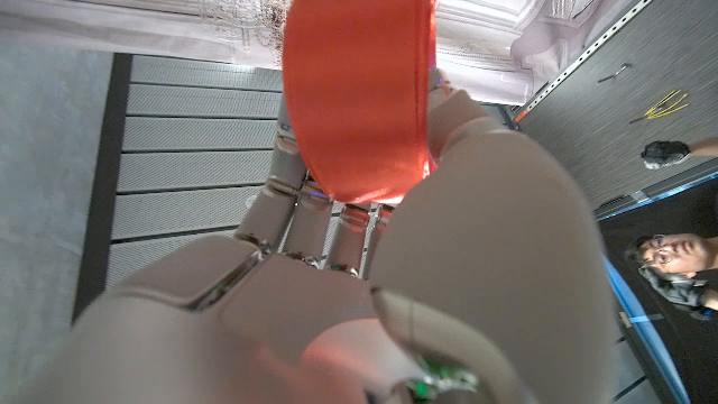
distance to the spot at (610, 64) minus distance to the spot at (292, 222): 1.41 meters.
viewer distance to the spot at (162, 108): 1.26 meters.
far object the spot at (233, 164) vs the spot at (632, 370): The spot at (632, 370).
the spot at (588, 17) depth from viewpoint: 0.69 meters.
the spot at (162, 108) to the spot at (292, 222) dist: 1.59 meters.
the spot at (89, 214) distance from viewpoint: 0.98 meters.
